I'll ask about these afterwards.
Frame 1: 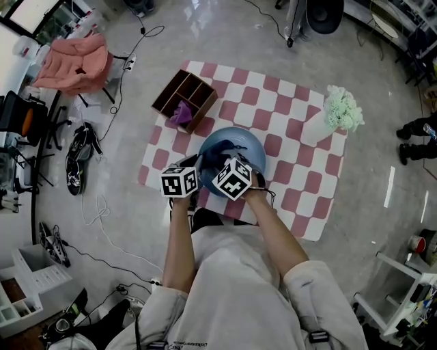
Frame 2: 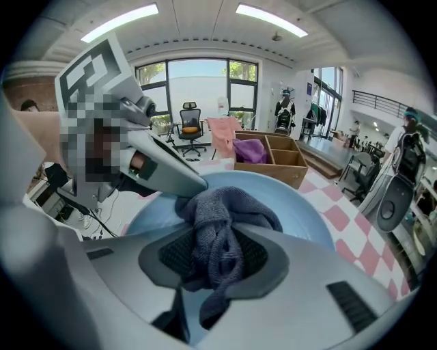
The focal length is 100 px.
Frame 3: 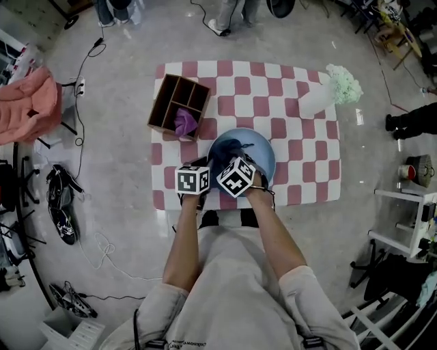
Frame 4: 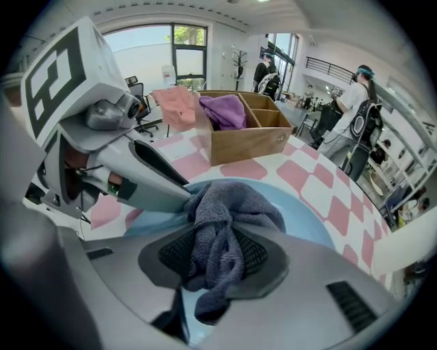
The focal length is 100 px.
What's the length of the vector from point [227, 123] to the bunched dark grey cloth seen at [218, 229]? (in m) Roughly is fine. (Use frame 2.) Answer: Around 2.22 meters.
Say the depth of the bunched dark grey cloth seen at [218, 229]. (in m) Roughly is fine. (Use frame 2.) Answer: Around 0.09 meters.
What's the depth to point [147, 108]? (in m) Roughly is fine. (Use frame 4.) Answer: Around 1.67 meters.
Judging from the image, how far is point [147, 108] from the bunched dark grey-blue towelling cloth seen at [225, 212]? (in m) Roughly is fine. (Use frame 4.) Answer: Around 2.48 meters.
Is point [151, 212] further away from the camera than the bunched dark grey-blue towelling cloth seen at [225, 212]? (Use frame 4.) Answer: Yes.
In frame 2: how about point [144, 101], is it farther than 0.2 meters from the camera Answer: No.
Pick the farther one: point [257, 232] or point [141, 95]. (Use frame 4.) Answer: Point [141, 95].
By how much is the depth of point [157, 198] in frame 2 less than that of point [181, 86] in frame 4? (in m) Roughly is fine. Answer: 1.45 meters.
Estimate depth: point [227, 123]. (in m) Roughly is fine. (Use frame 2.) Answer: Around 2.01 meters.
